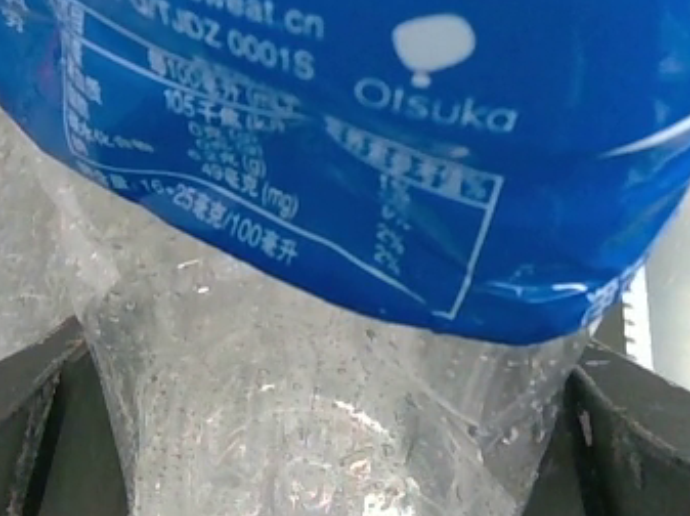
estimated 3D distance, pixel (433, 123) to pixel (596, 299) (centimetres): 2.4
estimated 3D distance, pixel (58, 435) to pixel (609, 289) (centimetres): 6.5
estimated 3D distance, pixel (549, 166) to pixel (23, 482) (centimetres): 6.5
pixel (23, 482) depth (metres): 0.086
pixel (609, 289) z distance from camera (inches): 2.6
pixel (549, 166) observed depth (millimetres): 54
